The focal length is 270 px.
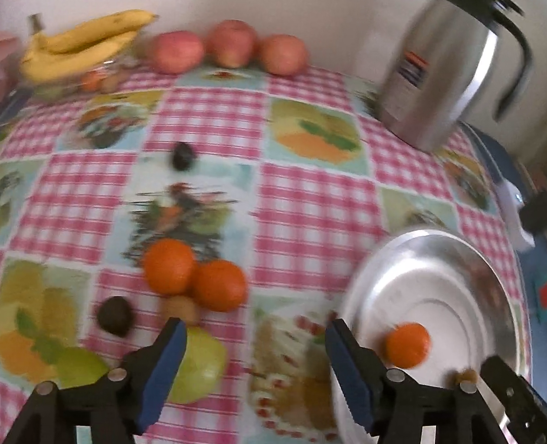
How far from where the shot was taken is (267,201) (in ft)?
0.768

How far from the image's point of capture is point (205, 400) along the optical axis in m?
0.145

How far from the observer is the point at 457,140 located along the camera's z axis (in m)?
0.375

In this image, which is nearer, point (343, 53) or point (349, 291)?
point (349, 291)

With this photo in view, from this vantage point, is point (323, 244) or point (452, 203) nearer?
point (323, 244)

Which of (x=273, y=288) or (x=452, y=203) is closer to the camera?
(x=273, y=288)

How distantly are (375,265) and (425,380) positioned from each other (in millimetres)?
119

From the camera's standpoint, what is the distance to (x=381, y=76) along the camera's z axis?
40.2 centimetres

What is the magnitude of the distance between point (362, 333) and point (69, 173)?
31.9cm

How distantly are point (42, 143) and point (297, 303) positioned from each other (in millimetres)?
350

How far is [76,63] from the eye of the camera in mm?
236

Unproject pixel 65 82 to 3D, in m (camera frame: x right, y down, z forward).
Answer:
(-0.285, -0.213, 0.252)

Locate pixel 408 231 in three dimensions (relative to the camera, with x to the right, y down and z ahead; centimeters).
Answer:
(11.5, 0.5, 20.5)

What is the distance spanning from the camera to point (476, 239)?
10.47 inches

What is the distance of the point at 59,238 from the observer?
0.182m

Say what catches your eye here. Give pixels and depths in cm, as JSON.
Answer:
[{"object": "plate", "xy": [444, 267], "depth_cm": 22.6}, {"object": "dark fruit", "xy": [114, 315], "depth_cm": 14.5}, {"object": "small tan fruit", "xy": [184, 309], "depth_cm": 15.7}, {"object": "steel jug", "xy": [448, 72], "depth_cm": 23.0}]

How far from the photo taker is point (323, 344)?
18.0 centimetres

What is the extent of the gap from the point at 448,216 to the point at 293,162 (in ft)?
0.642
